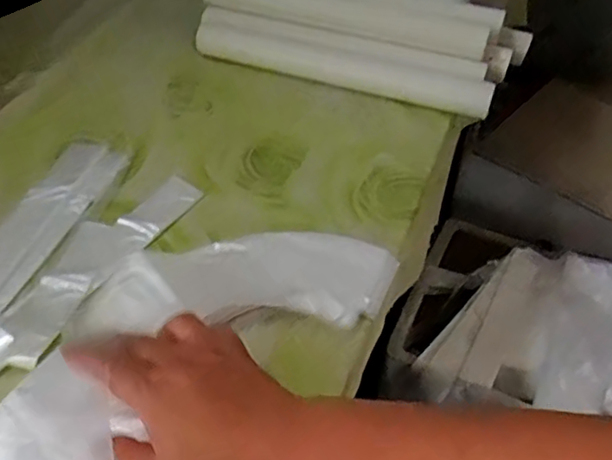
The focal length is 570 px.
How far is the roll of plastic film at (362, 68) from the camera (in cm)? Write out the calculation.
Endpoints: (196, 38), (490, 102)
Physical size ≈ 35.4 cm
Size in pixels = sqrt((490 - 196)^2 + (102 - 38)^2) = 301 px
Depth = focal length * physical size / size in pixels = 570 * 35.4 / 301 = 67.0 cm
